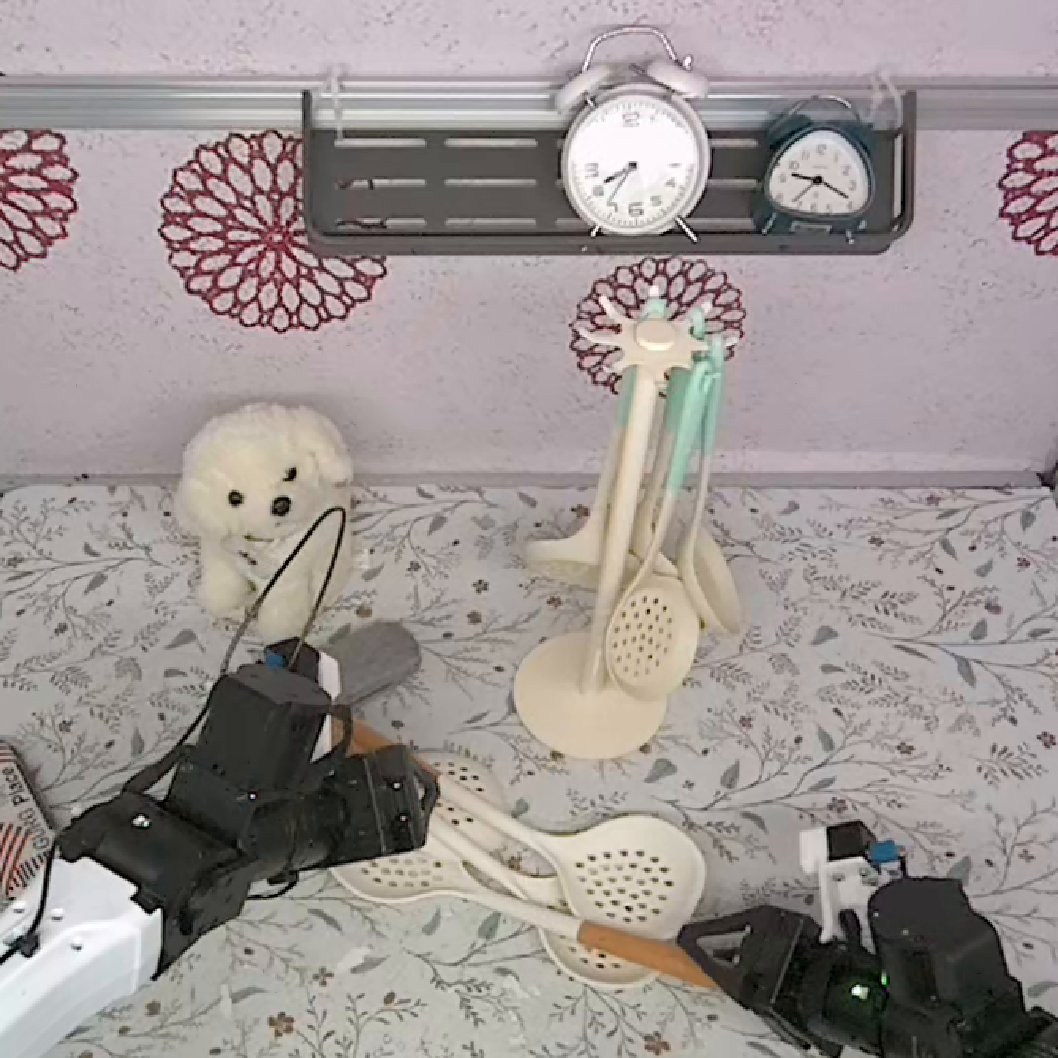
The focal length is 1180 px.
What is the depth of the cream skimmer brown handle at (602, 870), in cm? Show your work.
Physical span ≈ 9.6 cm
Edge pixels: (602, 808), (602, 933)
Apparent span = 933 - 808 = 125 px
Depth = focal length × physical span / apparent span = 1180 × 9.6 / 125 = 90.6 cm
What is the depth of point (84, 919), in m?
0.54
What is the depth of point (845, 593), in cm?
115.2
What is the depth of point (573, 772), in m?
1.02
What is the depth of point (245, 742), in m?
0.63
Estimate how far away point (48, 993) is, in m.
0.51
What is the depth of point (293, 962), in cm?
91.3
